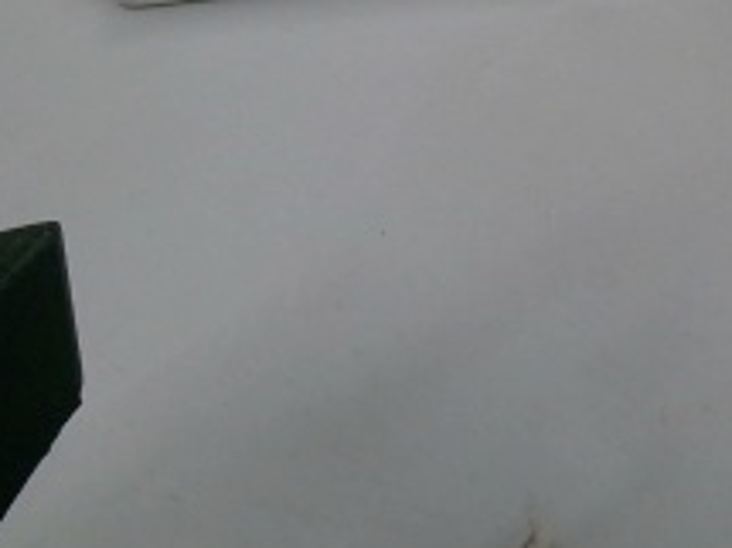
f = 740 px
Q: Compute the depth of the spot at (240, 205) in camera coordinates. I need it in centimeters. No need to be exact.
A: About 21 cm from the camera.
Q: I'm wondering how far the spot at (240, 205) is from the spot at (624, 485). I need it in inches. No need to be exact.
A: Close to 5 in.
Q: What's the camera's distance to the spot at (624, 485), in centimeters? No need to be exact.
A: Estimated at 15 cm.
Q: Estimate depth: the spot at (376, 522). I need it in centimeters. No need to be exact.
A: It's 16 cm away.
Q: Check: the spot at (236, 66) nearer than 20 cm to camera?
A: no
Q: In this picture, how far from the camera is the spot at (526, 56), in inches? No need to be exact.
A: 9 in from the camera.
